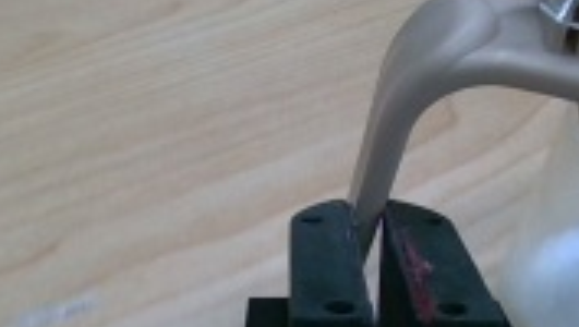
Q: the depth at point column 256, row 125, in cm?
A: About 22 centimetres.
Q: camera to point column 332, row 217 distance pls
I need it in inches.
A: About 4 inches.
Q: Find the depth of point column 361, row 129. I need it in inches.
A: About 9 inches.
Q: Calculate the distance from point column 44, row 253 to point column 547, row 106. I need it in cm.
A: About 16 centimetres.
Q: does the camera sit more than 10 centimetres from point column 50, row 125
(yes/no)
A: Yes.
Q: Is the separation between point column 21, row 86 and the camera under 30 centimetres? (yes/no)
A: Yes.
